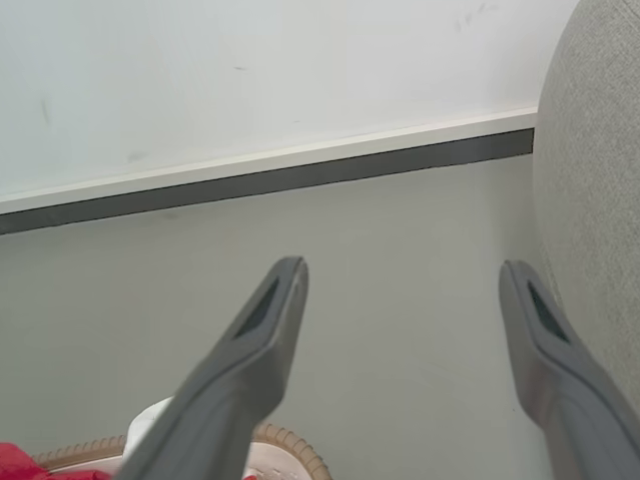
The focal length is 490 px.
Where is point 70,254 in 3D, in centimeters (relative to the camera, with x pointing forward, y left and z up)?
(81.6, 37.6, -2.1)

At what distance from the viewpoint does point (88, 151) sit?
764 millimetres

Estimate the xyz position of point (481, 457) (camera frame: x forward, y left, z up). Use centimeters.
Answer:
(41.2, -14.0, -19.2)

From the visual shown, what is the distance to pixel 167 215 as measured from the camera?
80.9 centimetres

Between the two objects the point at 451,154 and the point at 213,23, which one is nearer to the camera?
the point at 213,23

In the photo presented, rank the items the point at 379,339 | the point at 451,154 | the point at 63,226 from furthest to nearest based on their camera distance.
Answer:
the point at 63,226, the point at 451,154, the point at 379,339

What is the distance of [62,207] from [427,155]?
0.578m

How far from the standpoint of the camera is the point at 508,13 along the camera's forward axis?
0.532 m

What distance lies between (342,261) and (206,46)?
30.7cm

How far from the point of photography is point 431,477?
0.416 m

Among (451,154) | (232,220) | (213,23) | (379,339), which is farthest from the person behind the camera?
(232,220)

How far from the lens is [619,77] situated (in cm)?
22.6

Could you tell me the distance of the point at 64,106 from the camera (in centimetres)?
71.1

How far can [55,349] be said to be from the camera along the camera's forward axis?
67.6 cm

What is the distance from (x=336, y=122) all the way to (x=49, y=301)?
470 millimetres

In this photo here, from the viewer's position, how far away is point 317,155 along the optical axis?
2.287 feet

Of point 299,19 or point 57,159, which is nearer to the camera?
point 299,19

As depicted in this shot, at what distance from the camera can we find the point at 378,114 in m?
0.652

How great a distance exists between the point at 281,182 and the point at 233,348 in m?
0.674

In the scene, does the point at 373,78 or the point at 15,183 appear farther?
the point at 15,183

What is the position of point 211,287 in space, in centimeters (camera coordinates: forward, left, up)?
(67.0, 13.8, -6.0)

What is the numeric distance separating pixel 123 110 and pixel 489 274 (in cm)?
52.5

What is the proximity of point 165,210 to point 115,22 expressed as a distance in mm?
293
